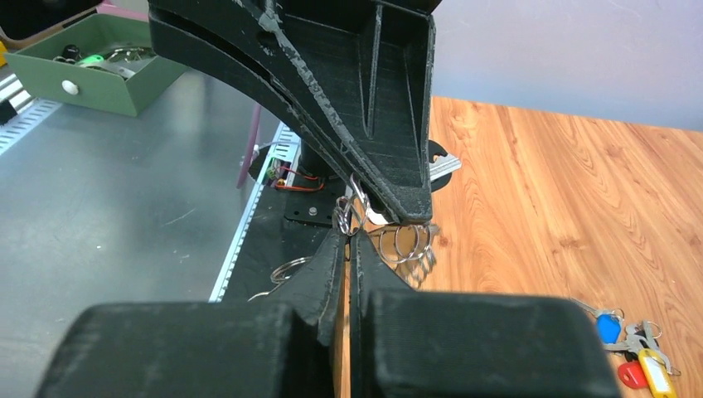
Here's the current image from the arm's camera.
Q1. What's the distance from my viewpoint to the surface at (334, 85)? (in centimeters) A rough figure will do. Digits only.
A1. 13

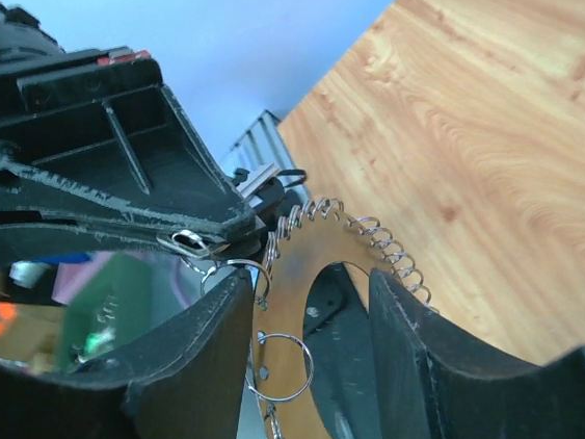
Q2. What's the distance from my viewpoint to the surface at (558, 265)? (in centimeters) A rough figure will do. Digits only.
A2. 31

